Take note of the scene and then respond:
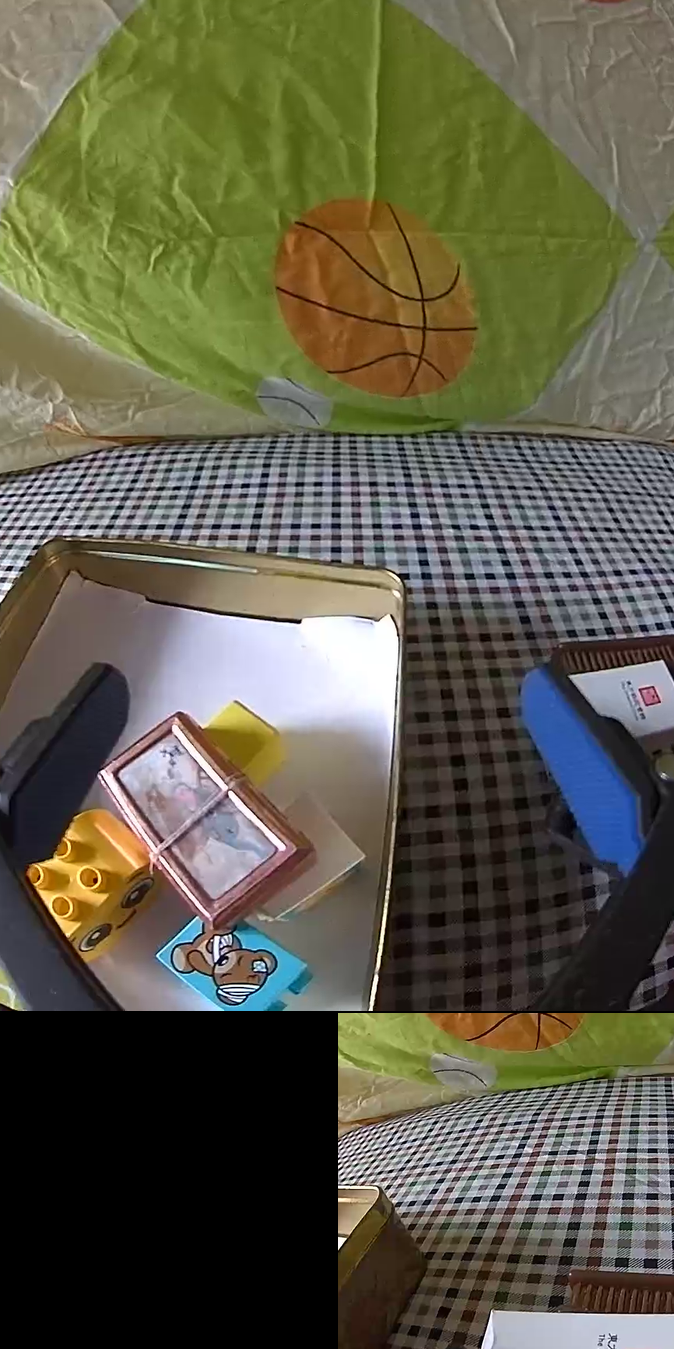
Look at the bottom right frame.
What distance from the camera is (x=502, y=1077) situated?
352mm

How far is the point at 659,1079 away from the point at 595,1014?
0.089 metres

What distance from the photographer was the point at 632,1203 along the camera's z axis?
184mm

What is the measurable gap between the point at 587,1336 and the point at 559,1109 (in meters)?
0.227

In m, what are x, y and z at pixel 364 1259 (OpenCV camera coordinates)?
(-0.067, 0.033, 0.152)

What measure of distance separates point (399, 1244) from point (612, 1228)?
110mm

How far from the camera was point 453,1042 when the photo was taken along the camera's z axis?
12.78 inches

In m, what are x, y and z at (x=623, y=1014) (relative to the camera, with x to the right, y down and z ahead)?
(0.091, -0.149, 0.271)

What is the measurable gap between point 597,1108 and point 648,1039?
0.271ft

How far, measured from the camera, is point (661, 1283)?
12.2 cm

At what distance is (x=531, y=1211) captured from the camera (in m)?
0.204

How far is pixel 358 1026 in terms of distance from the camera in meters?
0.326

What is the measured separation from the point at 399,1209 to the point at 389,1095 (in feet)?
0.661

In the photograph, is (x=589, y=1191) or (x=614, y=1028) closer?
(x=589, y=1191)

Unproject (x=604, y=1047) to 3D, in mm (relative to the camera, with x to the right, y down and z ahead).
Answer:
(83, -125, 298)

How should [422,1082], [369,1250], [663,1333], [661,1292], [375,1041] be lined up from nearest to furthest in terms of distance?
[663,1333] → [661,1292] → [369,1250] → [375,1041] → [422,1082]

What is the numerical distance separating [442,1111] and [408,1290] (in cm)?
24.7

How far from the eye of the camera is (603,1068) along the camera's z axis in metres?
0.318

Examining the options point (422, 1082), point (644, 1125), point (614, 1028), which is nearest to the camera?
point (644, 1125)

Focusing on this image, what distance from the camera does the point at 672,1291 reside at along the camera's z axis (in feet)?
0.389

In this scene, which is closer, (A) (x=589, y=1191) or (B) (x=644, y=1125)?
(A) (x=589, y=1191)

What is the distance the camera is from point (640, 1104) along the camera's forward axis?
27.4 cm

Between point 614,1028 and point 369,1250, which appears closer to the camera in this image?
point 369,1250
